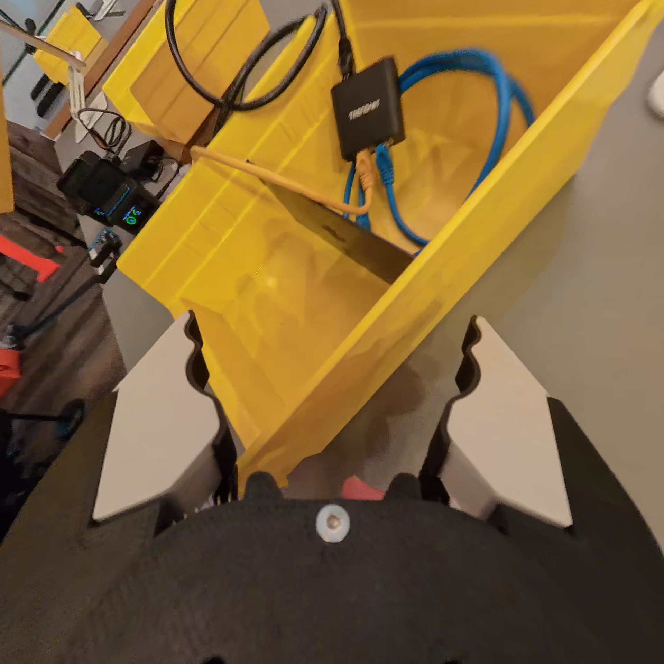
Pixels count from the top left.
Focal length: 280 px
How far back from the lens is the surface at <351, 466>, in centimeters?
19.4 centimetres
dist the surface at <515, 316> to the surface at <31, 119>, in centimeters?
239.9 centimetres
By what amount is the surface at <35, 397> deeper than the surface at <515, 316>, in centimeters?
183.0 centimetres
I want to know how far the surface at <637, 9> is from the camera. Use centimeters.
10.0 centimetres
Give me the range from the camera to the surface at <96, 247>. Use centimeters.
51.7 centimetres
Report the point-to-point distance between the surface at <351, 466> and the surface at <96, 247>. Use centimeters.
60.8 centimetres
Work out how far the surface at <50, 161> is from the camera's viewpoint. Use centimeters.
134.4 centimetres
